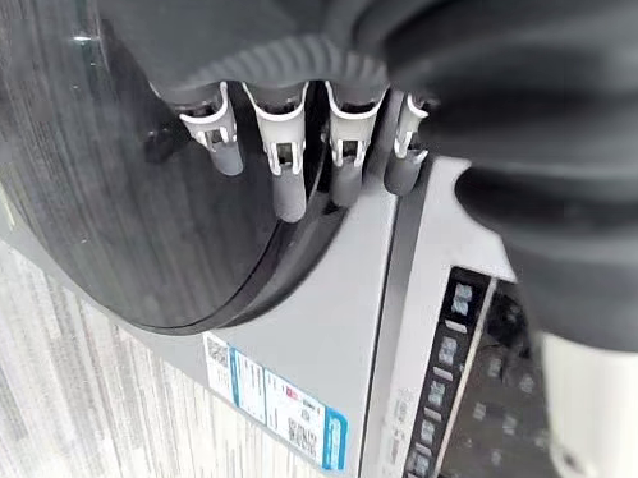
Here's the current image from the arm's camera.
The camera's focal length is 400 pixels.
Along the viewing direction, how far away is point <335, 111>? A rough figure will do. Use a full sentence.
From the viewpoint of this photo, point <335, 111> is 133 millimeters away.

Give me the range from the camera to point <417, 352>. A rough figure will do. Use a full sentence.
Looking through the camera, point <417, 352> is about 197 millimeters away.

Estimate the camera's range to point <632, 462>. A rough figure will do. Use a full sentence.
From the viewpoint of this photo, point <632, 462> is 77 millimeters away.

Depth of point <593, 175> from the viewer? A rough figure will do. Use a full sentence.
The depth of point <593, 175> is 50 millimeters.

What's the distance to point <342, 150> from the camera position? A rough figure will do. Use a full sentence.
Point <342, 150> is at a depth of 151 millimeters.

Is point <607, 9> in front of point <416, 289>, as seen from the camera?
Yes.

What distance is there between point <342, 150> and point <607, 9>? A rough figure will do. Use a full sentence.
The actual distance between point <342, 150> and point <607, 9> is close to 113 millimeters.

Distance between point <417, 352> and point <335, 111> please
A rough figure will do. Use a full sentence.
Between point <417, 352> and point <335, 111>, the distance is 126 millimeters.

